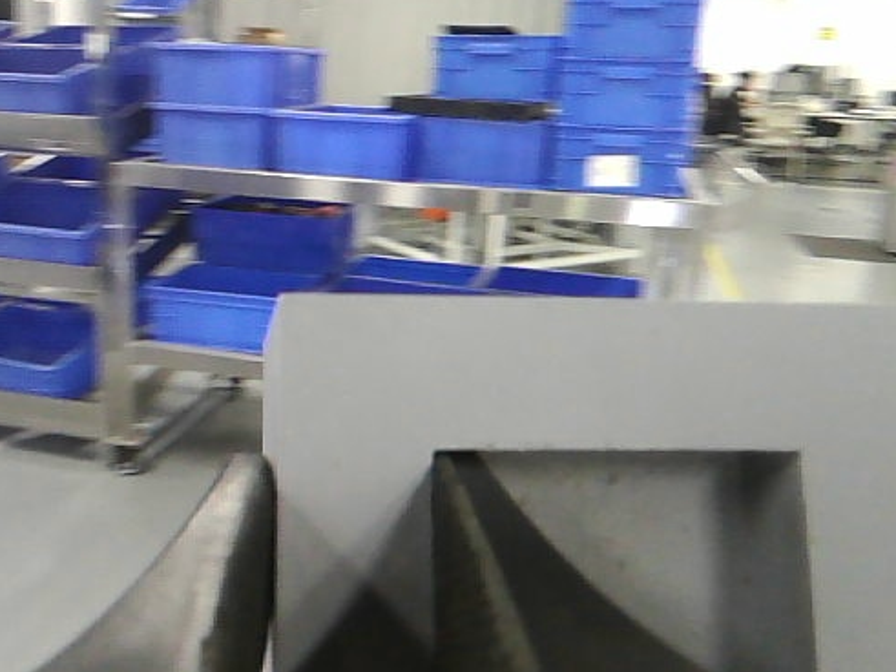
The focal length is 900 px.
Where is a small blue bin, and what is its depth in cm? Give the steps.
Pixel: (333, 141)
Endpoints: (276, 137), (413, 145)
Size in pixels = √((413 − 276)² + (145 − 137)²) = 137 px
True size ≈ 36.0 cm
Depth = focal length × true size / size in pixels = 900 × 36.0 / 137 = 236.5 cm
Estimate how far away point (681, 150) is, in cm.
194.3
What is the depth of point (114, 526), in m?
2.289
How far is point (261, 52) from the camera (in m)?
2.155
